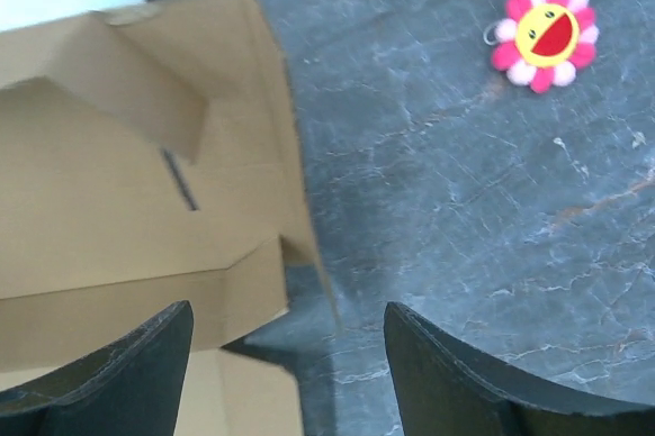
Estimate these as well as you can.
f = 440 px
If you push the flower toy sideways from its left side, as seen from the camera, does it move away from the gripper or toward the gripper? Away from the gripper.
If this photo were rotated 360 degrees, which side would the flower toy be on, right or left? Right.
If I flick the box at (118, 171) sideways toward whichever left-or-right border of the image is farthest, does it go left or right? Right.
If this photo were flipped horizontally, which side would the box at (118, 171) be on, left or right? Right.
